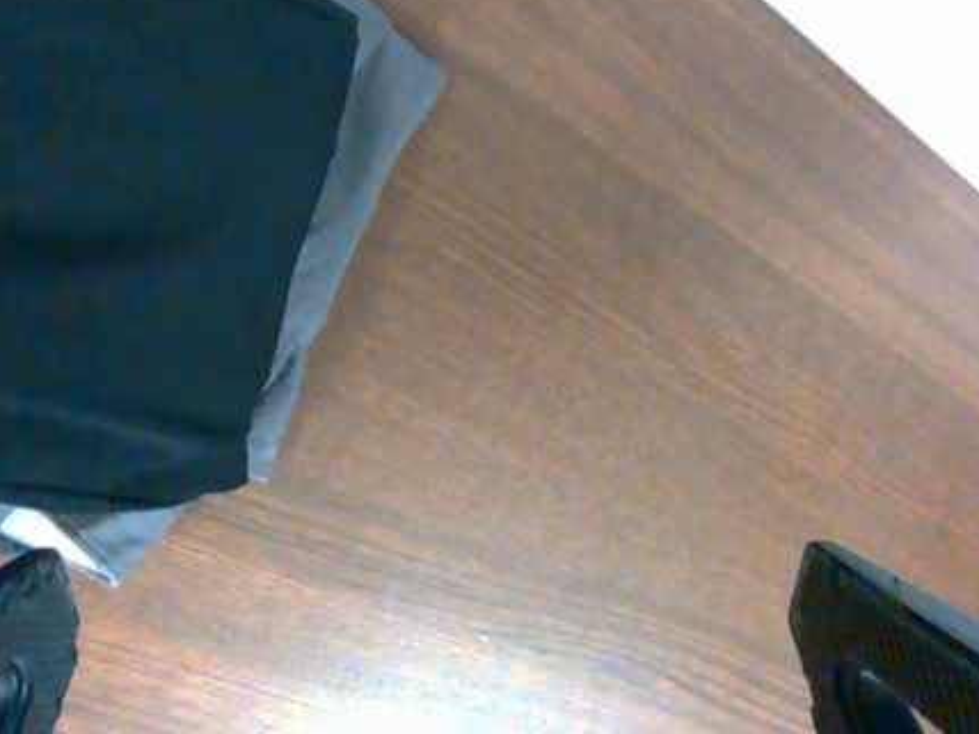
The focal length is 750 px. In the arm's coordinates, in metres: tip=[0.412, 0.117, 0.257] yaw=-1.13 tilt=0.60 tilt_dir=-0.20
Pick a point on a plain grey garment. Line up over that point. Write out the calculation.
Plain grey garment: pixel (399, 81)
Going straight down, the gripper lands at: (239, 421)
Gap right in the picture ≈ 0.078 m
Gap up in the picture ≈ 0.150 m
Picture right, in the arm's axes = (cos(yaw), sin(yaw)) = (cos(-1.13), sin(-1.13)) = (0.427, -0.904)
Picture up, in the arm's axes = (-sin(yaw), cos(yaw)) = (0.904, 0.427)
Move = gap right * picture right + gap up * picture up = 0.078 * (0.427, -0.904) + 0.150 * (0.904, 0.427) = (0.169, -0.006) m
Target = tip + move = (0.412, 0.117) + (0.169, -0.006) = (0.581, 0.111) m
Distance to move = sqrt(0.169^2 + (-0.006)^2) = 0.169 m
Lined up to begin with (within 0.02 m)? 0.169 >= 0.02, so no
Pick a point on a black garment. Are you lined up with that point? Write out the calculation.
Black garment: pixel (28, 94)
Going straight down, the gripper lands at: (239, 421)
Gap right in the picture ≈ -0.067 m
Gap up in the picture ≈ 0.104 m
Picture right, in the arm's axes = (cos(yaw), sin(yaw)) = (cos(-1.13), sin(-1.13)) = (0.427, -0.904)
Picture up, in the arm's axes = (-sin(yaw), cos(yaw)) = (0.904, 0.427)
Move = gap right * picture right + gap up * picture up = -0.067 * (0.427, -0.904) + 0.104 * (0.904, 0.427) = (0.065, 0.105) m
Target = tip + move = (0.412, 0.117) + (0.065, 0.105) = (0.477, 0.222) m
Distance to move = sqrt(0.065^2 + 0.105^2) = 0.123 m
Lined up (within 0.02 m)? 0.123 >= 0.02, so no
